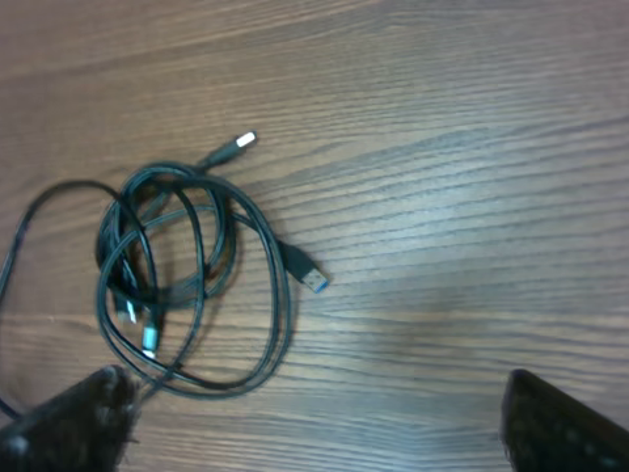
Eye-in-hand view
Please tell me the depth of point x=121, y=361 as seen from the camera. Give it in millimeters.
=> 333
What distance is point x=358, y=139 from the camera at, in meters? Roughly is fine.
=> 0.30
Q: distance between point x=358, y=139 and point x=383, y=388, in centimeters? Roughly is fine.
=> 17
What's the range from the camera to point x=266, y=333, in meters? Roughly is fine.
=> 0.31
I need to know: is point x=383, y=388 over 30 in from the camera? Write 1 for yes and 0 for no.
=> 0
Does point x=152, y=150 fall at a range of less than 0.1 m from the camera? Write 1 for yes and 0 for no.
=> 0
